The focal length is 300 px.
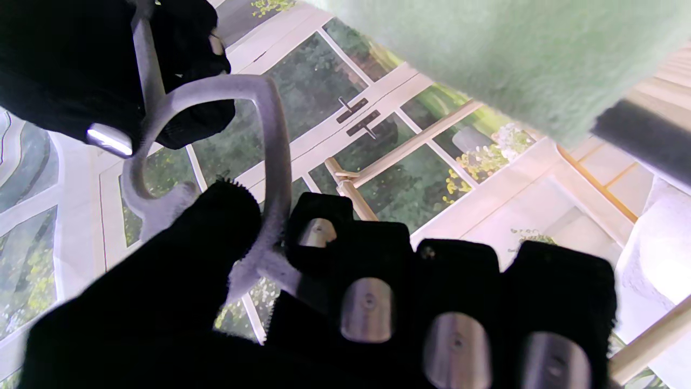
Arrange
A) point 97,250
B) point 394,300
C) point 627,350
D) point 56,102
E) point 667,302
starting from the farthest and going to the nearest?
point 97,250 → point 667,302 → point 627,350 → point 56,102 → point 394,300

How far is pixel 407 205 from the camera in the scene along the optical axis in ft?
1.559

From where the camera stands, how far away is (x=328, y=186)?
0.519 meters

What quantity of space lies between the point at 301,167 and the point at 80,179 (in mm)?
560

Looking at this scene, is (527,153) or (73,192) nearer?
(527,153)

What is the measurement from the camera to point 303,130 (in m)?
0.586

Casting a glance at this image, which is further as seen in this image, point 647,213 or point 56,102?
point 647,213

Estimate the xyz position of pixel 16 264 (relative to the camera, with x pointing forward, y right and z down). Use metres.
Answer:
(0.611, -0.714, 0.145)

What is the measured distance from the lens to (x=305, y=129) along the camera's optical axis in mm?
585

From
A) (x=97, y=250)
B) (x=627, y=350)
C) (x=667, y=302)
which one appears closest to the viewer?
(x=627, y=350)

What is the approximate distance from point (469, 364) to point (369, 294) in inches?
0.93

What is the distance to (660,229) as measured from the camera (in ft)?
1.348

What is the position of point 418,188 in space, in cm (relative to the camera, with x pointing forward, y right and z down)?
(48.6, 10.8, -1.3)

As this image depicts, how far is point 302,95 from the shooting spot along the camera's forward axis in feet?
2.025

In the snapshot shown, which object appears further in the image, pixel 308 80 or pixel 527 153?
pixel 308 80

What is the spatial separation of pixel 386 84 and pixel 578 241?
42.4 cm

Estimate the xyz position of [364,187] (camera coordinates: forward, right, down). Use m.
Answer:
(0.503, 0.020, -0.015)

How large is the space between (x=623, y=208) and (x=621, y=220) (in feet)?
0.067

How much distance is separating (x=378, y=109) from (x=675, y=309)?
0.474m

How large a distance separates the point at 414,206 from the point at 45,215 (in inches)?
32.09

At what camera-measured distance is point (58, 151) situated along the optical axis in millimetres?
745

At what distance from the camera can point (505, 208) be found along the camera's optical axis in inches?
18.00

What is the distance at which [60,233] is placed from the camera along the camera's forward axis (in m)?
0.624
